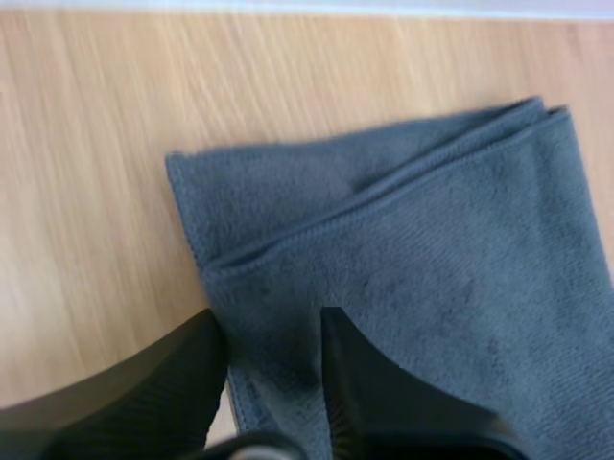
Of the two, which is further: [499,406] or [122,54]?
[499,406]

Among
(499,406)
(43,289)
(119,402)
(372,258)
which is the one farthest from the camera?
(499,406)

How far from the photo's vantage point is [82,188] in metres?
0.11

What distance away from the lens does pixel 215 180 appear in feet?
0.40

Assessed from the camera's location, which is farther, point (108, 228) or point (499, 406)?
point (499, 406)

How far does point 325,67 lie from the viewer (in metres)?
0.15

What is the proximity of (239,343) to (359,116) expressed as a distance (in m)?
0.10

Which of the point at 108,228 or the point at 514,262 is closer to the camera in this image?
the point at 108,228

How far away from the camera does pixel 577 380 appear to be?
0.585 feet

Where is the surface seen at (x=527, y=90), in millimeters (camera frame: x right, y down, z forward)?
(115, -74, 199)

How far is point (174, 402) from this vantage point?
8.0 centimetres

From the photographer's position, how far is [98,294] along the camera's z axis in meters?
0.11

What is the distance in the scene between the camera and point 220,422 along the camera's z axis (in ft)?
0.39

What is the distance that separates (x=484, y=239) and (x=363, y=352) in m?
0.11

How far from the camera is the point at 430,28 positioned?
0.565ft

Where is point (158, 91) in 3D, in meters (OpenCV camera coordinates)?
(-0.051, -0.045, 0.123)

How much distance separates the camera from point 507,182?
0.17m

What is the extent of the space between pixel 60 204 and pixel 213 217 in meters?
0.04

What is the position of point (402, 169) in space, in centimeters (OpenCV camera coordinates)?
(3.6, -2.4, 15.3)

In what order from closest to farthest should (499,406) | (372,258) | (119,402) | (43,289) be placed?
(119,402) < (43,289) < (372,258) < (499,406)

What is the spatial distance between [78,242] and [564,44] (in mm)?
263

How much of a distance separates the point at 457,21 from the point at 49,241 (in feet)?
0.64
